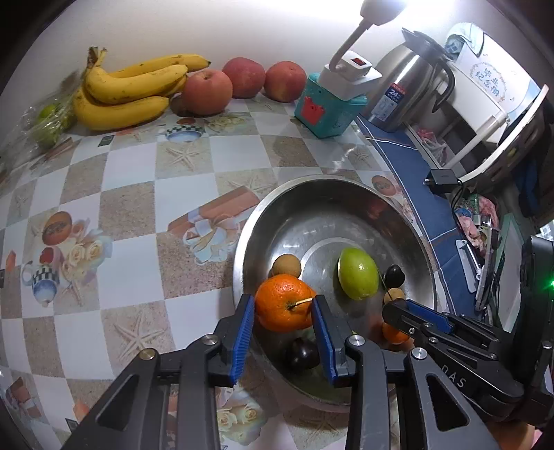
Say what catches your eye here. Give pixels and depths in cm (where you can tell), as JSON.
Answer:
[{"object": "steel bowl", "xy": [277, 208], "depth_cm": 19.0}, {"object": "teal box", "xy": [329, 110], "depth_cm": 24.9}, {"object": "orange", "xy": [282, 301], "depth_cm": 11.8}, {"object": "steel kettle", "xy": [405, 93], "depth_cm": 30.6}, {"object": "bagged green fruit", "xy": [48, 117]}]

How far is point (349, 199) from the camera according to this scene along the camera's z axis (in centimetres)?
23.5

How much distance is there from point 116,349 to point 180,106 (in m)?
0.320

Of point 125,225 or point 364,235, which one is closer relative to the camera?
point 125,225

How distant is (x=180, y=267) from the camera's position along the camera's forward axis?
0.169m

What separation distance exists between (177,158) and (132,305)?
0.163 meters

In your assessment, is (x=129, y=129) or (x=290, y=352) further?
(x=129, y=129)

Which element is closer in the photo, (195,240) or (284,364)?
(284,364)

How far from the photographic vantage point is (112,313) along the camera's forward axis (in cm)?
13.3

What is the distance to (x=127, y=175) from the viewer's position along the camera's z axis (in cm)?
18.0

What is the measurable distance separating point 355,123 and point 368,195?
0.231m

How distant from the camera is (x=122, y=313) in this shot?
13.7cm

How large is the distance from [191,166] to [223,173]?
1.52 inches

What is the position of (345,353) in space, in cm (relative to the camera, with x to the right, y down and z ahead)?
(2.6, 4.4, 7.4)

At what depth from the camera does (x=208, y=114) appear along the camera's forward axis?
245 millimetres

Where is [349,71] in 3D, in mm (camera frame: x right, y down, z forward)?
(80, -199, 176)

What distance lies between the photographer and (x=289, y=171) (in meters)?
0.245

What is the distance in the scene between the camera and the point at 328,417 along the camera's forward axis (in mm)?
149
